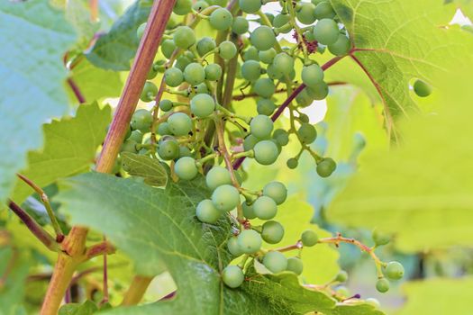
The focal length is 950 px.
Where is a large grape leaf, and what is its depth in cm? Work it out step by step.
Location: (65, 148)
Opposite edges: (13, 199), (109, 107)
Size in the image = sqrt((109 - 13)^2 + (199 - 107)^2) = 133 px
Physical size: about 6.1 cm
Distance = focal length * physical size / size in the image = 950 * 6.1 / 133 = 43.6 cm
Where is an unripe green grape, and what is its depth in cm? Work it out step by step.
Location: (225, 197)
Opposite edges: (212, 201), (239, 193)
Size in the image = sqrt((239 - 212)^2 + (201 - 193)^2) = 28 px
Physical size: about 1.0 cm
Distance = focal length * physical size / size in the image = 950 * 1.0 / 28 = 33.9 cm
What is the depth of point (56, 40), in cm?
33.0
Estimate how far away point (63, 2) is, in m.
0.50
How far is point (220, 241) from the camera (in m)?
0.36
